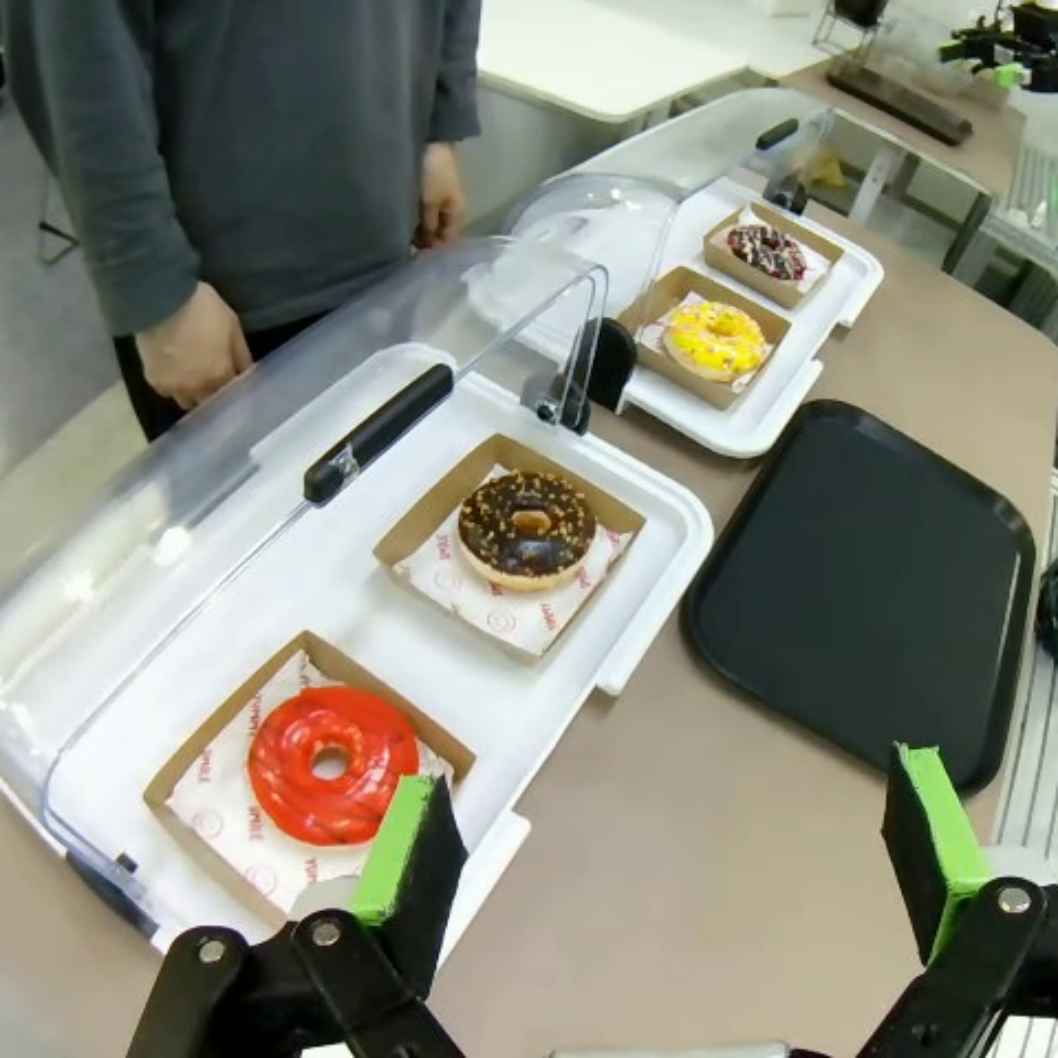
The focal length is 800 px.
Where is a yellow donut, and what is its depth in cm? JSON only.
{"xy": [717, 342], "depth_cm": 70.1}
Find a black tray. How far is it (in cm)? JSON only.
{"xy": [858, 596], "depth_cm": 60.9}
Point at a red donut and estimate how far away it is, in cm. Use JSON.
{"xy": [349, 721], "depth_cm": 41.1}
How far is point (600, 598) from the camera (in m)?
0.539
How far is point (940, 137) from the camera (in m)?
1.210
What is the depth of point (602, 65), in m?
1.187
